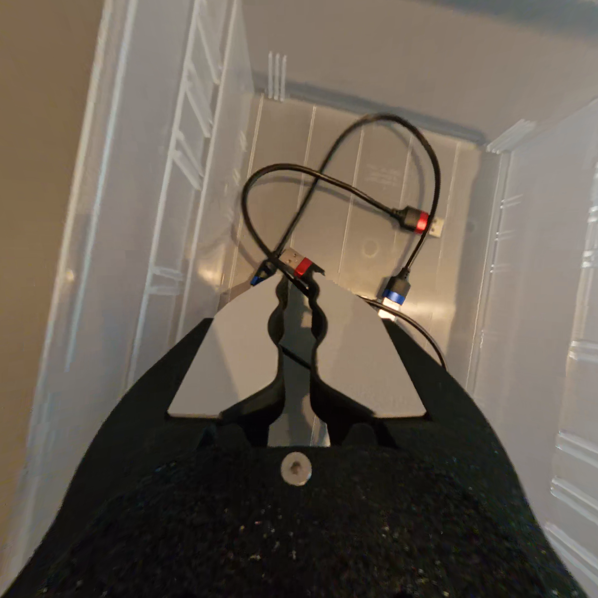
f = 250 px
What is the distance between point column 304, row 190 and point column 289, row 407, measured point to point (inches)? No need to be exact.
approx. 6 in

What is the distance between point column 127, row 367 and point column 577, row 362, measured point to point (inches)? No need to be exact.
approx. 8 in

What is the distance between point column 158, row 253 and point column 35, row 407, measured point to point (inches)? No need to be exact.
approx. 2 in

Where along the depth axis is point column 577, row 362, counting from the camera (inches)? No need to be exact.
approx. 5 in

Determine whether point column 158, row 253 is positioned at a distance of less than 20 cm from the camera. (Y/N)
Y

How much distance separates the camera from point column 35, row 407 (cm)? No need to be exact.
approx. 6 cm

